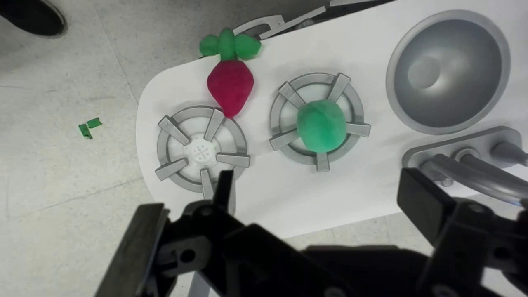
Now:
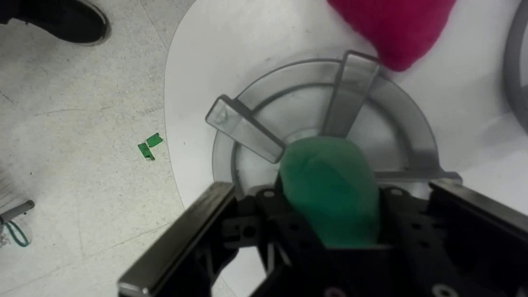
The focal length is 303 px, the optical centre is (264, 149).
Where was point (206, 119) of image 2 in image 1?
[158, 124]
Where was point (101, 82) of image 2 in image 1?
[51, 69]
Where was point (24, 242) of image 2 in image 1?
out of view
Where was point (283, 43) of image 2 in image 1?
[194, 97]
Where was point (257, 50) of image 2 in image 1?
[182, 97]
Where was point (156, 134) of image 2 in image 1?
[97, 118]
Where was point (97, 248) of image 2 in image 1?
[24, 211]
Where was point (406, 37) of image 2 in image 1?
[229, 109]
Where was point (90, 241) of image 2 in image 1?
[18, 203]
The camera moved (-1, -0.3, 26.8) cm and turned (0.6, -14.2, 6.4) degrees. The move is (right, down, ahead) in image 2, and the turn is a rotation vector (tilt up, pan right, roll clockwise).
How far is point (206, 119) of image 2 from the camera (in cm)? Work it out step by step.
Same point in image 1: (158, 124)
Lens distortion: small
With the camera's turn undone = (158, 124) rotated by (-0.6, 14.2, -6.4) degrees = (235, 136)
Disparity in x = 235 - 206 = 29 px
Pixels from centre = 235 - 264 = -29 px
Depth = (focal length * move right - pixels from centre * move ahead) / disparity = (303 * (-1) - (-29) * 26.8) / 29 = (-303 - (-777.2)) / 29 = 474.2 / 29 = 16.4 cm
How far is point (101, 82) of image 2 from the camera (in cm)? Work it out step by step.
Same point in image 1: (51, 69)
Lens distortion: small
With the camera's turn undone = (51, 69) rotated by (-0.6, 14.2, -6.4) degrees = (142, 100)
Disparity in x = 142 - 101 = 41 px
Pixels from centre = 142 - 264 = -122 px
Depth = (focal length * move right - pixels from centre * move ahead) / disparity = (303 * (-1) - (-122) * 26.8) / 41 = (-303 - (-3269.6)) / 41 = 2966.6 / 41 = 72.4 cm
